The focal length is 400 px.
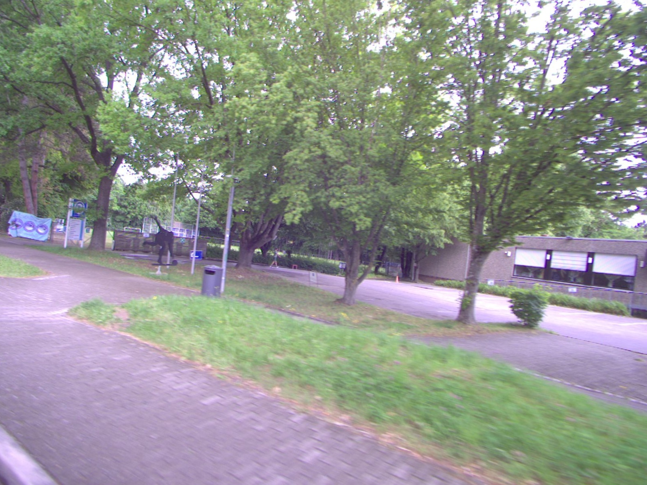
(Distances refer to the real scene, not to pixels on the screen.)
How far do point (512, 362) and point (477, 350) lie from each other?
3.03 ft

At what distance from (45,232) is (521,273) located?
120 ft

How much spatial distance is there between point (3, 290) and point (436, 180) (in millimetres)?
10989

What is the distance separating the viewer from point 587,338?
14.7 metres

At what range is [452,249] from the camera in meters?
35.8

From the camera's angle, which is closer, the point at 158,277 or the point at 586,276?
the point at 158,277

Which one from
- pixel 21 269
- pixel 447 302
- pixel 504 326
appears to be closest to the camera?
pixel 21 269

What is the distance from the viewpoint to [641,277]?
24.8 meters

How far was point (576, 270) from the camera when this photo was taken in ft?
92.5

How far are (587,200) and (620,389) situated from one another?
4.68m

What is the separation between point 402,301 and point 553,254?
15.5m

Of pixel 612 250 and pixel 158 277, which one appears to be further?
pixel 612 250

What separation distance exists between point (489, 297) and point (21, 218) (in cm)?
3370

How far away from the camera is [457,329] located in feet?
39.8

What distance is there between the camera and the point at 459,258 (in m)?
35.1

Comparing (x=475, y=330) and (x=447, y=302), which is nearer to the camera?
(x=475, y=330)

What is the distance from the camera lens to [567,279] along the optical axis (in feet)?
92.7

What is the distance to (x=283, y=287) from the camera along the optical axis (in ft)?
59.5

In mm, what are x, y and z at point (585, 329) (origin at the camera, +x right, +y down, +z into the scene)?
(10579, 3416, 16700)

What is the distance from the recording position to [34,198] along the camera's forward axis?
96.8ft

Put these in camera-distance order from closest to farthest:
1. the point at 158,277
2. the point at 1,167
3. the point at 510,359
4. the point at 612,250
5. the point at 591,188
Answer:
the point at 510,359 → the point at 591,188 → the point at 158,277 → the point at 612,250 → the point at 1,167

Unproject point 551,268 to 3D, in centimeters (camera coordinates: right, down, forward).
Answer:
(1603, 176, 2901)

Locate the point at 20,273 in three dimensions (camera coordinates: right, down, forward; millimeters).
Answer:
(-8796, 861, 11103)
